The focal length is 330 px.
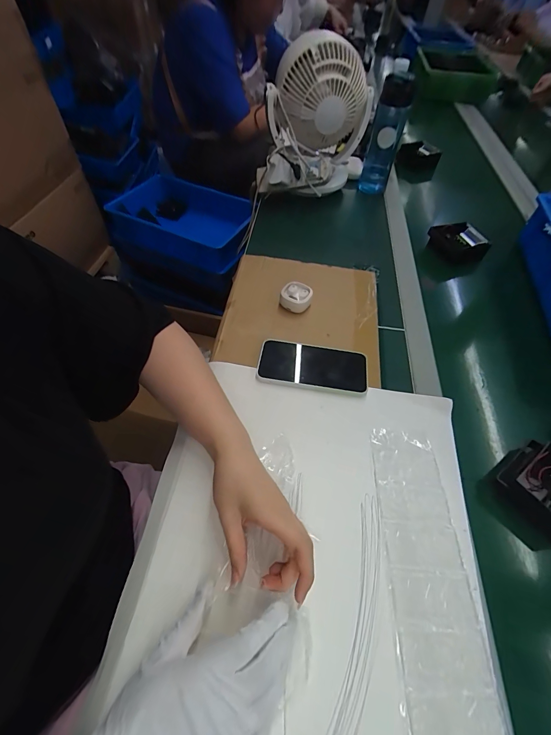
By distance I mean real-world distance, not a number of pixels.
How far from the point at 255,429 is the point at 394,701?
285 mm

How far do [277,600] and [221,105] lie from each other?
1.472 metres

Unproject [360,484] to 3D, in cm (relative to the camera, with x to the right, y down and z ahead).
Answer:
(10.2, 13.9, 39.5)

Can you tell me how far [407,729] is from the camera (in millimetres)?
280

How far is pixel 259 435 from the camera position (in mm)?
422

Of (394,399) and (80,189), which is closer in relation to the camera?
(394,399)

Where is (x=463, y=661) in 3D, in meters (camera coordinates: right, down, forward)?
(0.175, 0.273, 0.307)

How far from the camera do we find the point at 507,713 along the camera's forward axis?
11.52 inches

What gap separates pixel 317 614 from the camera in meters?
0.317

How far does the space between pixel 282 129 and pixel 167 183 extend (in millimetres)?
531

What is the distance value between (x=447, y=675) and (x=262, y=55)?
6.952ft

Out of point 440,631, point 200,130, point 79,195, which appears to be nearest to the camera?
point 440,631

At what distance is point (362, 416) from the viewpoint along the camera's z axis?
442mm

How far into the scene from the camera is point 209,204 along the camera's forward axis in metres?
1.130

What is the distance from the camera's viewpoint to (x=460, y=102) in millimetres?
1673

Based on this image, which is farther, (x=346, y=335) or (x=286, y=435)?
(x=346, y=335)

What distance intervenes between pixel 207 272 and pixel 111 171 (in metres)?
1.253

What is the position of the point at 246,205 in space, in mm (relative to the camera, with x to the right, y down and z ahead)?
(-91, -506, 1032)

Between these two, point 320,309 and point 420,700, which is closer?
point 420,700

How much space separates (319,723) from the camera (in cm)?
28.0

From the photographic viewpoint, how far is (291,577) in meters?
0.300

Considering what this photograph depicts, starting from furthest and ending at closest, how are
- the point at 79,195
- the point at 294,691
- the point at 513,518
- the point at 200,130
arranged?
the point at 79,195, the point at 200,130, the point at 513,518, the point at 294,691

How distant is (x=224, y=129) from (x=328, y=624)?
1.467 m
